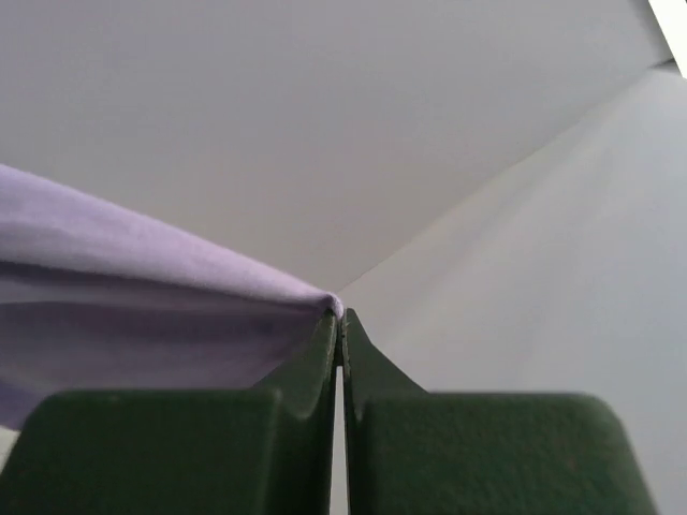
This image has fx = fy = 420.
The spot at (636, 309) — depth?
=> 40.9 cm
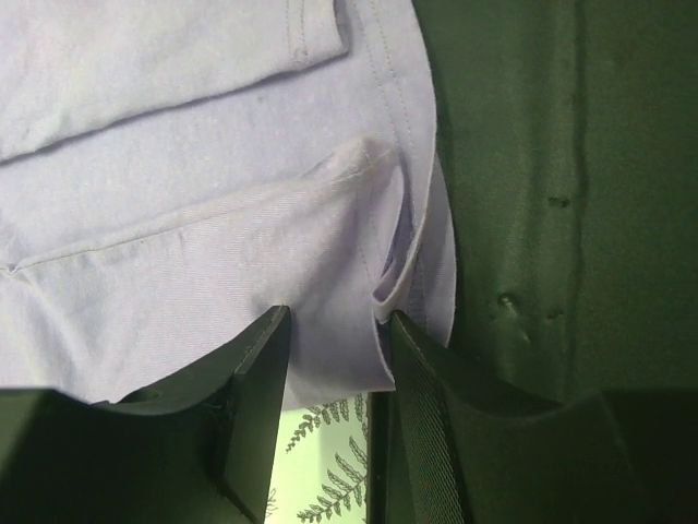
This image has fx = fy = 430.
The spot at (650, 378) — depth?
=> 13.5 cm
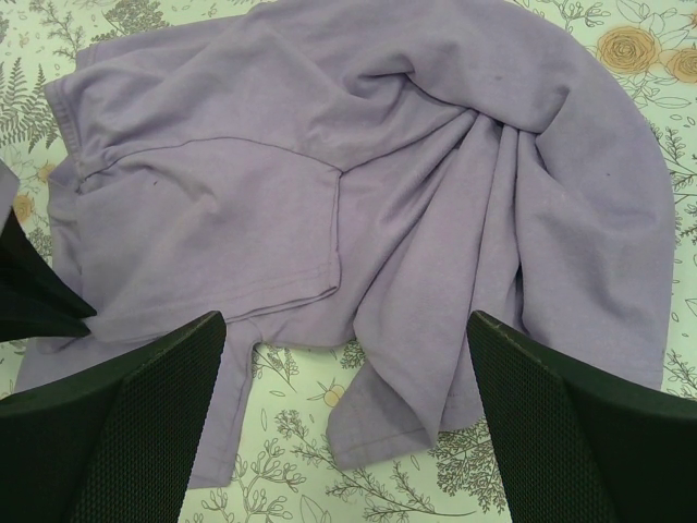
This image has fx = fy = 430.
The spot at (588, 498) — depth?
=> 7.4 cm
